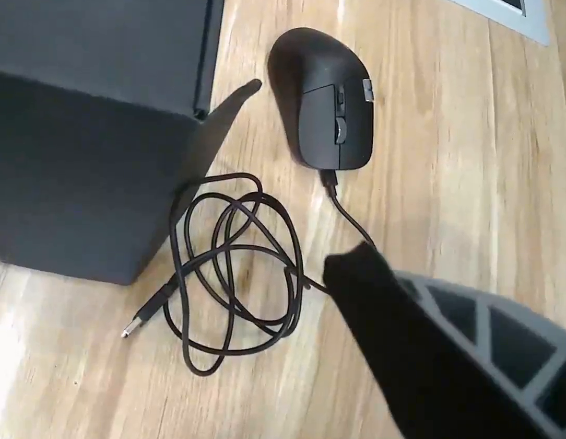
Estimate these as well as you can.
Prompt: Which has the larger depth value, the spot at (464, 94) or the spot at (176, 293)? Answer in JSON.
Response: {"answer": "spot at (464, 94)"}

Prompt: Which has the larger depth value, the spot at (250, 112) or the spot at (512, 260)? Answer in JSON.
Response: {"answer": "spot at (512, 260)"}

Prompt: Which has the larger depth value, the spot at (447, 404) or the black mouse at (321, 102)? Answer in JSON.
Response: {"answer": "black mouse at (321, 102)"}

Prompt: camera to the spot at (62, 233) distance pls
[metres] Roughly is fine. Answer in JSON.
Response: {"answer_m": 0.26}

